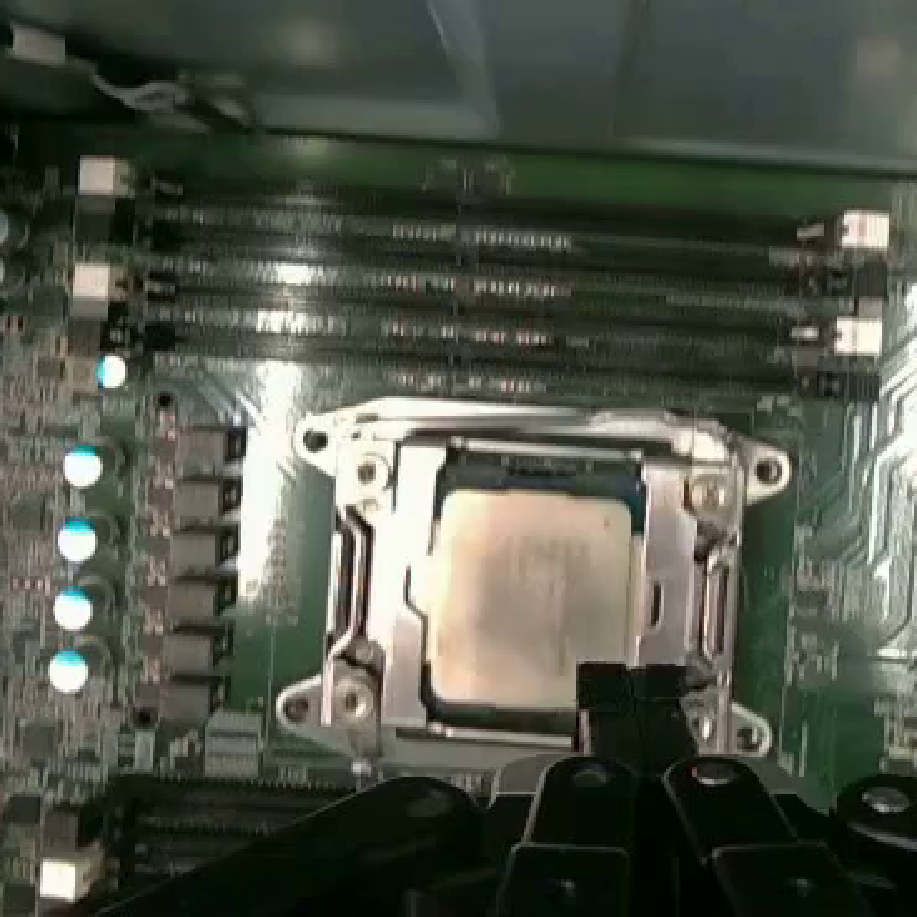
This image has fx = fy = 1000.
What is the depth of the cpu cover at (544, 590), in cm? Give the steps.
Physical size ≈ 8.3 cm
Endpoints: (328, 578), (736, 601)
Apparent size = √((736 − 328)² + (601 − 578)²) = 409 px
Distance from the camera = focal length × physical size ÷ apparent size = 1000 × 8.3 ÷ 409 = 20.3 cm
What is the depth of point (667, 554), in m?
0.200
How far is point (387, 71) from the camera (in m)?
0.171
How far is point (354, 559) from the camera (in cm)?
20.1
